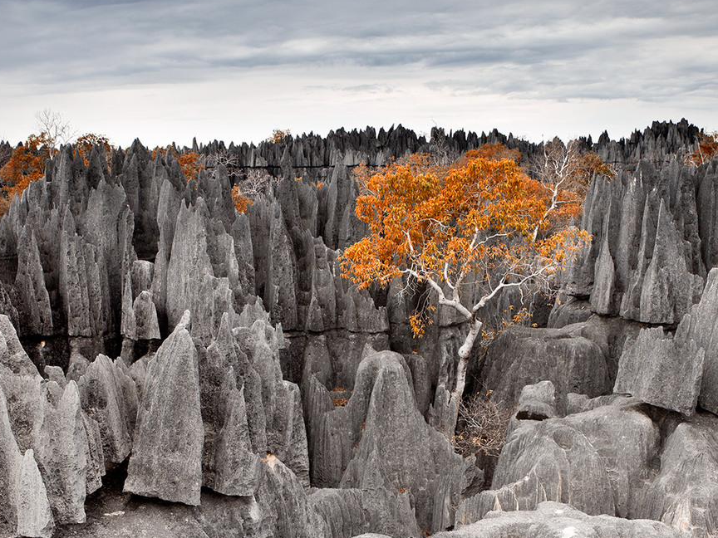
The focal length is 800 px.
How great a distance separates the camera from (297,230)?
110ft

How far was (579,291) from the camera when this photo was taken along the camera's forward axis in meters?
34.6

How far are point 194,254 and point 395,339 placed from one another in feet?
30.3

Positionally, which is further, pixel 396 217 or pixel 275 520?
pixel 396 217

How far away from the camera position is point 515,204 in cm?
2790

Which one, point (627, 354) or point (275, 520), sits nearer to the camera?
point (275, 520)

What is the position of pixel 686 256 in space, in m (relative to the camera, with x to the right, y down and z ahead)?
(13.29, -0.46, 33.03)

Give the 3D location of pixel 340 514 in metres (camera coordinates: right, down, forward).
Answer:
(-0.40, 5.21, 16.75)

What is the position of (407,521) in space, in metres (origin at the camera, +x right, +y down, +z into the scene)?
(1.12, 5.84, 18.26)

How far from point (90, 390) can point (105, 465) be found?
3.86 ft

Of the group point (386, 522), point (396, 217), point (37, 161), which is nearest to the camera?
point (386, 522)

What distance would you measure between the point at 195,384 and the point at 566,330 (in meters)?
21.5

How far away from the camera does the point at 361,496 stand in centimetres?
1748

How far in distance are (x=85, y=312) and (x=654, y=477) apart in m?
17.5

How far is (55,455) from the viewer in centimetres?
1044

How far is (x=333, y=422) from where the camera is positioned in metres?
23.0

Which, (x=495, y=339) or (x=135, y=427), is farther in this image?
(x=495, y=339)

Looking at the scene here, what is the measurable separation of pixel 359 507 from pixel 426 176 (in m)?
15.0

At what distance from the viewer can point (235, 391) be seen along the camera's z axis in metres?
12.7

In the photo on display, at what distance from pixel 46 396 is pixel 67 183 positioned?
28.3m

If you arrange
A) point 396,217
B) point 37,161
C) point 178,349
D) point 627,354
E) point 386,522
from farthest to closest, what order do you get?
point 37,161 → point 396,217 → point 627,354 → point 386,522 → point 178,349

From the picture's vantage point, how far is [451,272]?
31686mm

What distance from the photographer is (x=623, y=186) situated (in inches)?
1513
